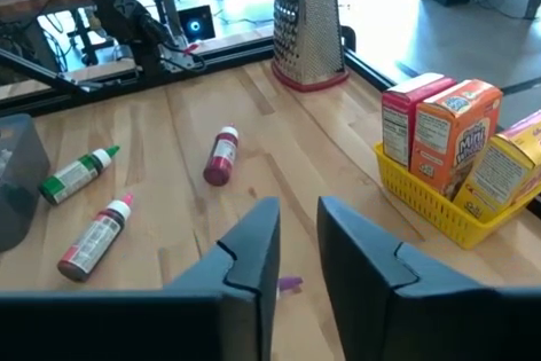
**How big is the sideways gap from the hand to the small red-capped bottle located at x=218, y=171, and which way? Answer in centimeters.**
7.8 cm to the left.

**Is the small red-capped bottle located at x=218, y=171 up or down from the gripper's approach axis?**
Down.

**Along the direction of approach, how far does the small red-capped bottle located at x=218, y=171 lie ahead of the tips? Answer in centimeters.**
34.4 cm.

